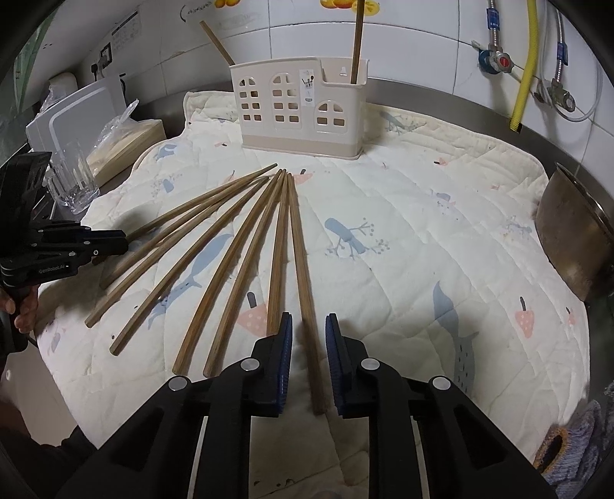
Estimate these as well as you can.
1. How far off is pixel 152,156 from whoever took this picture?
~35.0 centimeters.
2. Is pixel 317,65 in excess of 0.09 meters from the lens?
Yes.
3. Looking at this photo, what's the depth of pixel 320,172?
~26.9 centimeters.
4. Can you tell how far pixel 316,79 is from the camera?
~22.4 centimeters.
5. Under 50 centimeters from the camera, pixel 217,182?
Yes.
